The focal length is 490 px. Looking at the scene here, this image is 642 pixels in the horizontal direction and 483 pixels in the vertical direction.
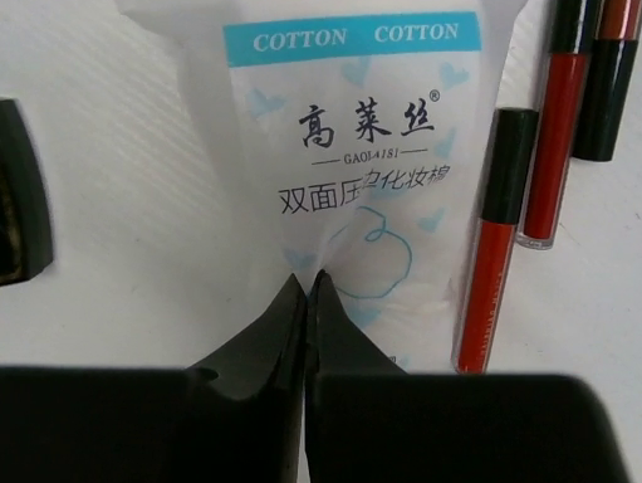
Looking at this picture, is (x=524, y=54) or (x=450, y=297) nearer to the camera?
(x=524, y=54)

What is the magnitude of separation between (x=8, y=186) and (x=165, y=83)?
2.43 inches

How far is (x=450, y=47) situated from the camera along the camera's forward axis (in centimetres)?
13.5

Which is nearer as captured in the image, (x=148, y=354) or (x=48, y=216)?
(x=48, y=216)

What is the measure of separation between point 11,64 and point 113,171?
0.154ft

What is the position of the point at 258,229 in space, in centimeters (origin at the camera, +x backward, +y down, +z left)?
(-18.2, -0.4, 2.3)

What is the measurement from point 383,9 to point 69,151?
4.64 inches

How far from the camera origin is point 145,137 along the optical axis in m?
0.172

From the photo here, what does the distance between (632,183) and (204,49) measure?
157mm

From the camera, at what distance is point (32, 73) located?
0.541 feet

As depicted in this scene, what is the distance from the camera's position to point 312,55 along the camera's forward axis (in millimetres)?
132

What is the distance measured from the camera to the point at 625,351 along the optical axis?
0.649 feet

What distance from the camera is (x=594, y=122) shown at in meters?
0.157

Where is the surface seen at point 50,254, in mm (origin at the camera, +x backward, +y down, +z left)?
(-185, 5, 101)

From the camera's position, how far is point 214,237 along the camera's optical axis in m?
0.183

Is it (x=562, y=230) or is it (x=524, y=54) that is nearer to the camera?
(x=524, y=54)

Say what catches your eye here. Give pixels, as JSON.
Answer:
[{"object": "clear-white cotton packet", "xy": [349, 133]}]

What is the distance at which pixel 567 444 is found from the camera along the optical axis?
0.102 feet
